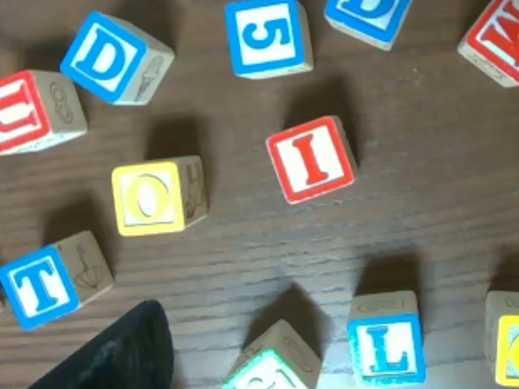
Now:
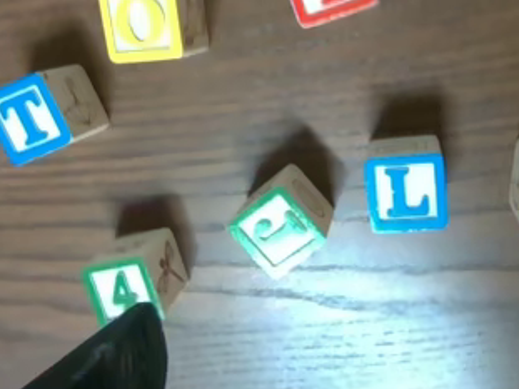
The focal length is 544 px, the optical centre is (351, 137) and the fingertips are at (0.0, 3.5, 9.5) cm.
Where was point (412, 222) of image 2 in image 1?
[394, 377]
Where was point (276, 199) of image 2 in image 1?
[267, 358]
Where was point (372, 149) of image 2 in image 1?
[355, 305]
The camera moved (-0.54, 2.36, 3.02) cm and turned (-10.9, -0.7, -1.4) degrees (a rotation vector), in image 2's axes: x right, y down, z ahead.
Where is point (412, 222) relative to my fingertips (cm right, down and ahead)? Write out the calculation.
Same point in image 1: (394, 377)
Lens distortion: small
Corrected for the turn = (394, 377) rotated by (10.9, 0.7, 1.4) degrees = (394, 263)
Shift in y = 263 - 222 = 41 px
Pixels from centre = 263 - 137 = 126 px
Depth = (focal length * move down - pixels from centre * move ahead) / shift = (544 * 2.36 - 126 * 3.02) / 41 = (1283.84 - 380.52) / 41 = 903.32 / 41 = 22.0 cm
Right of the camera = (x - centre x) * depth / focal length = (412 - 351) * 22.0 / 544 = 2.5 cm
Down from the camera = (y - centre y) * depth / focal length = (222 - 137) * 22.0 / 544 = 3.4 cm
Offset = (right, down, depth) - fingertips = (2.5, 3.4, 22.0) - (0.0, 3.5, 9.5) = (2.5, -0.1, 12.5) cm
Between the fingers? no
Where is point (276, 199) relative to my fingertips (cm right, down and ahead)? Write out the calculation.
Same point in image 1: (267, 358)
Lens distortion: small
Corrected for the turn = (267, 358) rotated by (10.9, 0.7, 1.4) degrees = (274, 243)
Shift in y = 243 - 199 = 44 px
Pixels from centre = 243 - 137 = 106 px
Depth = (focal length * move down - pixels from centre * move ahead) / shift = (544 * 2.36 - 106 * 3.02) / 44 = (1283.84 - 320.12) / 44 = 963.72 / 44 = 21.9 cm
Right of the camera = (x - centre x) * depth / focal length = (276 - 351) * 21.9 / 544 = -3.0 cm
Down from the camera = (y - centre y) * depth / focal length = (199 - 137) * 21.9 / 544 = 2.5 cm
Offset = (right, down, depth) - fingertips = (-3.0, 2.5, 21.9) - (0.0, 3.5, 9.5) = (-3.0, -1.0, 12.4) cm
Between the fingers? no
